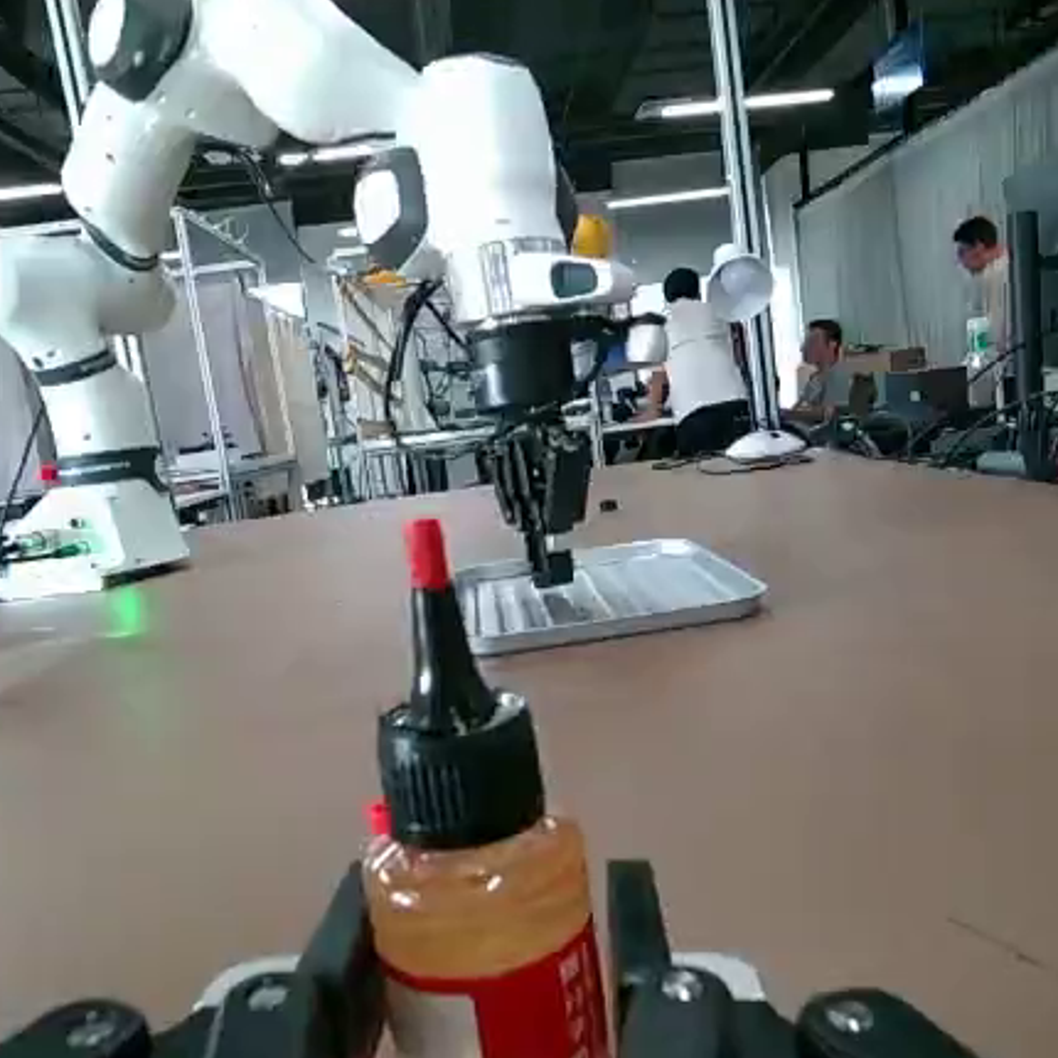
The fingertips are 6.5 cm off the table.
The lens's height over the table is 14.4 cm.
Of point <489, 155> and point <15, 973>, point <489, 155> is higher.
